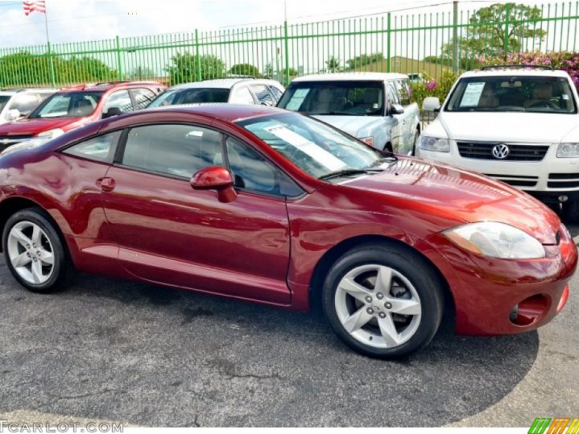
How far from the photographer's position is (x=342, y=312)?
3.39m

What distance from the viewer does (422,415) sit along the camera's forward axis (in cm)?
284

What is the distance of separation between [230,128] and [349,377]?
1.73 meters

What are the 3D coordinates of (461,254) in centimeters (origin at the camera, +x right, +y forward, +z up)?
(93, 309, -20)

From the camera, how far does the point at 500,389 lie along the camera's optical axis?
3.06m

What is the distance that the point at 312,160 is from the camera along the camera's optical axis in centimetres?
378

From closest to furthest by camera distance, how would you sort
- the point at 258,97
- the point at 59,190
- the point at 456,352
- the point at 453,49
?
the point at 456,352 < the point at 59,190 < the point at 258,97 < the point at 453,49

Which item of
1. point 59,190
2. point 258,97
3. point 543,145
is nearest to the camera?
point 59,190

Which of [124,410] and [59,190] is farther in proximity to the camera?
[59,190]

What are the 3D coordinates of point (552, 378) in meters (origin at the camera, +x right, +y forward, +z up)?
(1.45, 3.16, -0.89)

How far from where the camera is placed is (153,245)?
391 cm

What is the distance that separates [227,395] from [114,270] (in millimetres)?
1540

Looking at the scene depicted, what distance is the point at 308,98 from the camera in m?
8.23

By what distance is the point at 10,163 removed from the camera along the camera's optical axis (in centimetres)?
452

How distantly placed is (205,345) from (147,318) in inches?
25.8

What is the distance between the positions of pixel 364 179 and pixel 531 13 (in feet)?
39.2

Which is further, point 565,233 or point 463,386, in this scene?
point 565,233

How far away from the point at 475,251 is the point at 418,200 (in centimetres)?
44

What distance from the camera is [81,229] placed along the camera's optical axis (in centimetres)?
417

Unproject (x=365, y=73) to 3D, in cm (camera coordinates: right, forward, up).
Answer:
(114, 862, 216)

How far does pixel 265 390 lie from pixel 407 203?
4.27ft

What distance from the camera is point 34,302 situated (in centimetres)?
436

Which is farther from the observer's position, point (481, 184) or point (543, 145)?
point (543, 145)
